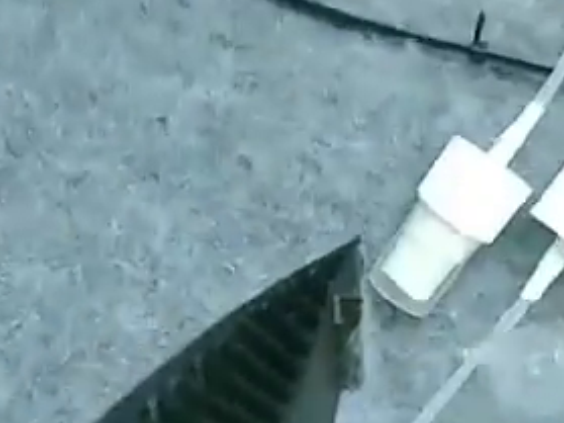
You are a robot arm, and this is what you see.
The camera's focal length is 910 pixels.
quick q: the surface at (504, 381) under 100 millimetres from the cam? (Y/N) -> N
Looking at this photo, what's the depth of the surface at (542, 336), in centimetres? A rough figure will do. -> 23 centimetres
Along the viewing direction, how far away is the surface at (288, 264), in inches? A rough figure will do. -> 10 inches
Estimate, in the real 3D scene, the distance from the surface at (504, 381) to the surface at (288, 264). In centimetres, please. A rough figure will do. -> 6 centimetres
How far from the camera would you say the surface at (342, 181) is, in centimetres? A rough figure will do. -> 24 centimetres
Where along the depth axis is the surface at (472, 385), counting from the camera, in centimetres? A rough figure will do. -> 23 centimetres
